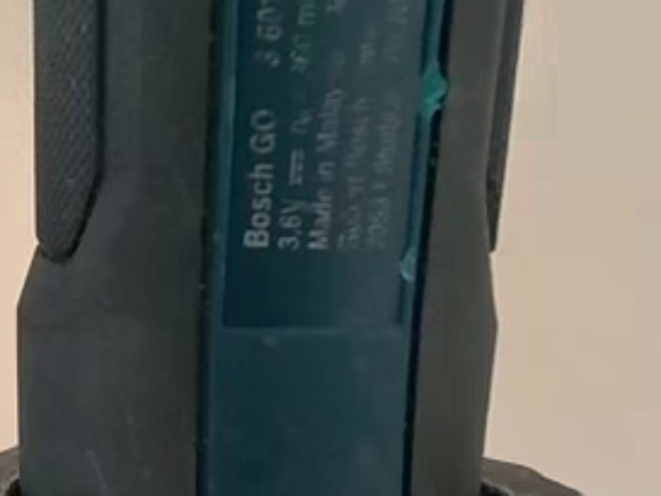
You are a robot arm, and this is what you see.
1. Please verify whether the lens is less than 10 cm from the point at 315,368.
yes
2. What's the front-to-back distance from the point at 248,165 to the point at 497,470, relative to the camera (cm)?
2.4 cm
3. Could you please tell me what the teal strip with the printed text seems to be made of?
Hard plastic
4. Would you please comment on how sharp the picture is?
Rather soft and blurry
5. Checking: how far is the point at 497,470 from the electric screwdriver seen at 255,277 (cm)?
3.5 cm
6. Tell me how far into the scene the point at 119,136 sits, measured from the camera. Answer in cm.
6.2 cm
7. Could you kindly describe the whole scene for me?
This is a close-up of a dark grey device with a teal strip running down its middle, set against a plain beige background. Pale printing on the strip runs sideways and includes "Bosch GO" and "3,6V", though some of it is worn or hard to read. A textured dark panel is visible along the upper left side, and there are dark shapes at the bottom corners.
